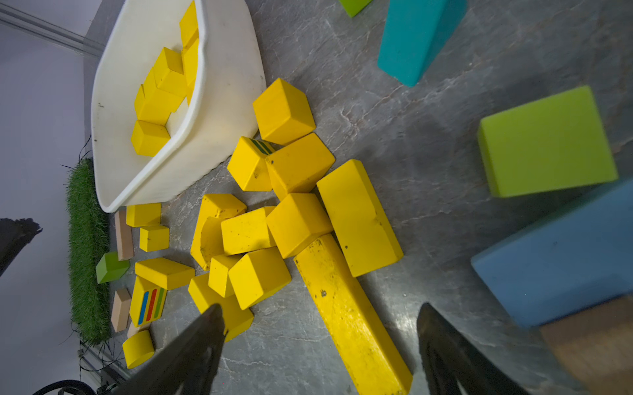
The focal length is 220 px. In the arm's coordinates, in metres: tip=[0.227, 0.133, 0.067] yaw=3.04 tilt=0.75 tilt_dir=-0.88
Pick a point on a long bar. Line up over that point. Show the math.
Long bar: at (349, 321)
Where the gripper would land: (368, 280)
Gap right in the picture ≈ -0.006 m
Gap up in the picture ≈ -0.020 m
Picture right, in the arm's axes = (cos(yaw), sin(yaw)) = (cos(3.04), sin(3.04)) = (-0.995, 0.101)
Picture up, in the arm's axes = (-sin(yaw), cos(yaw)) = (-0.101, -0.995)
Move = gap right × picture right + gap up × picture up = -0.006 × (-0.995, 0.101) + (-0.020) × (-0.101, -0.995) = (0.008, 0.019) m
Goal = tip + move = (0.227, 0.133) + (0.008, 0.019) = (0.235, 0.152) m
Length of the move = √(0.008² + 0.019²) = 0.021 m
Lined up before the move (within 0.02 m)? 0.021 ≥ 0.02, so no
